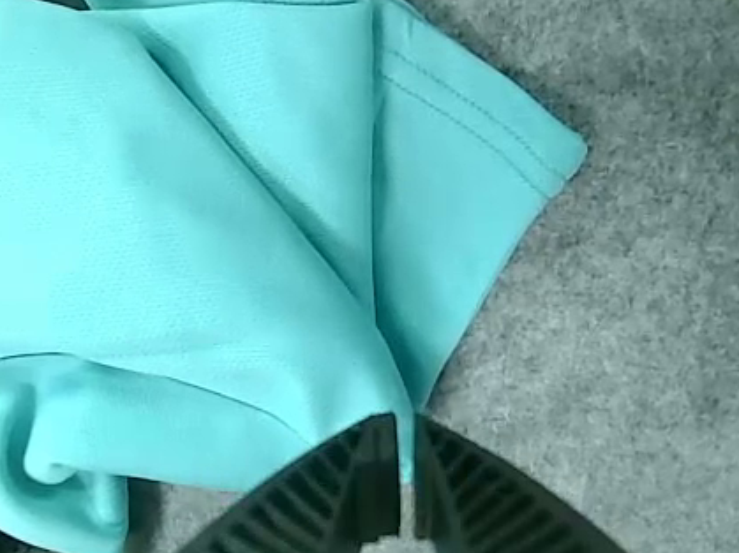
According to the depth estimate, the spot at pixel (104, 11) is 7 in from the camera.
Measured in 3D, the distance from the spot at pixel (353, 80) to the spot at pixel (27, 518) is 5 in.
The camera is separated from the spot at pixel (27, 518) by 7 in.
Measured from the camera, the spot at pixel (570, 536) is 4 in away.
